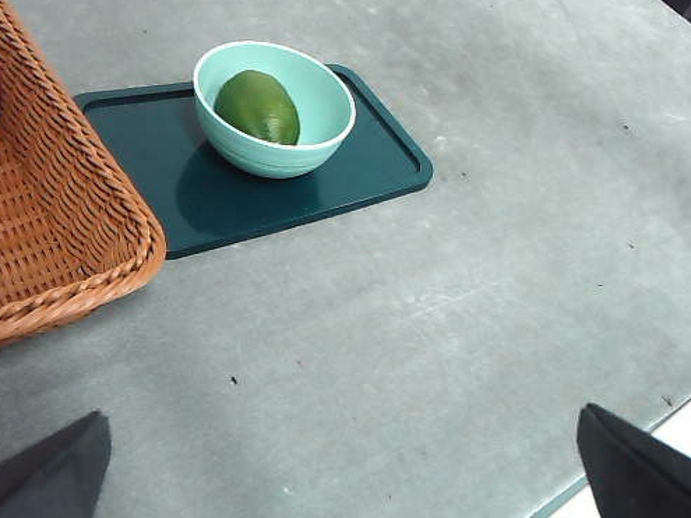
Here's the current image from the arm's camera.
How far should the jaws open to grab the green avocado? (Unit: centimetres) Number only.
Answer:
6.3
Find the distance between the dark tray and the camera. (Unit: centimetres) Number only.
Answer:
54.1
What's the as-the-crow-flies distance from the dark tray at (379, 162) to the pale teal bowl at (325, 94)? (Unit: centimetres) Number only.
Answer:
7.6
